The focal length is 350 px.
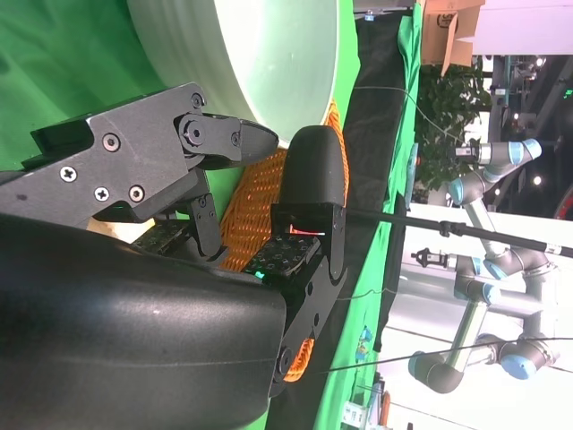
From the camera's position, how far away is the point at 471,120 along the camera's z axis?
393.6 centimetres

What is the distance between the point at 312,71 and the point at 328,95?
29 mm

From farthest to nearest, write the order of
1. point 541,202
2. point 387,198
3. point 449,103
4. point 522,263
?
1. point 541,202
2. point 449,103
3. point 522,263
4. point 387,198

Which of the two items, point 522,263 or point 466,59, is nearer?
point 522,263

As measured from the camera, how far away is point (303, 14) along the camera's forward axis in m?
0.30

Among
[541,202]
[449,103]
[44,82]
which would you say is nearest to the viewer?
[44,82]

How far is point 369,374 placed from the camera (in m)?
1.14

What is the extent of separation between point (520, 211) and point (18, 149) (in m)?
5.74

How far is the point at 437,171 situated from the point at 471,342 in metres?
2.96

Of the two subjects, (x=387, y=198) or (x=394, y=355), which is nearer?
(x=387, y=198)

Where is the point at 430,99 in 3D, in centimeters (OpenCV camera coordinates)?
(158.0, -129.3, 392.0)

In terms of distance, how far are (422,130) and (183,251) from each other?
13.911ft

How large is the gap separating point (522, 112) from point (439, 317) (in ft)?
14.34

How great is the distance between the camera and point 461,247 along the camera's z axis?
164.9 centimetres

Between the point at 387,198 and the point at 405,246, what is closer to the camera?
the point at 387,198

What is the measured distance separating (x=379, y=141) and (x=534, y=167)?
4.89 meters

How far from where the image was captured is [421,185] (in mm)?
4294

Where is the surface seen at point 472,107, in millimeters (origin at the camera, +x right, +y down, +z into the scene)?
(2009, -1175, 3820)

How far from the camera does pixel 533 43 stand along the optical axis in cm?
218.1

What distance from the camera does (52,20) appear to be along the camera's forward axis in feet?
0.58

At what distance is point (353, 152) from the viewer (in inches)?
40.04

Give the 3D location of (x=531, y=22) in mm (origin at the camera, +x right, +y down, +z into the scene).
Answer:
(1440, -1144, 2062)

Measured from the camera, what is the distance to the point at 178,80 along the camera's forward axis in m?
0.21
